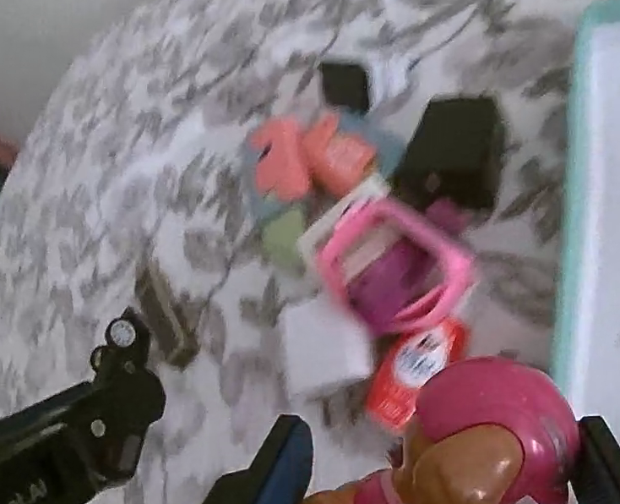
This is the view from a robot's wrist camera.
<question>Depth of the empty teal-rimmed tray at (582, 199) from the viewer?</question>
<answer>18.3 centimeters</answer>
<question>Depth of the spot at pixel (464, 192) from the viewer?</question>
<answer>22.7 centimeters</answer>
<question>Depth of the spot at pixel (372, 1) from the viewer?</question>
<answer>36.2 centimeters</answer>
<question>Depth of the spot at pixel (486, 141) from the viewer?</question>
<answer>21.8 centimeters</answer>
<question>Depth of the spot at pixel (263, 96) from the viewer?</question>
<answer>38.3 centimeters</answer>
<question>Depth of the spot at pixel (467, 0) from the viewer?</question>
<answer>30.3 centimeters</answer>
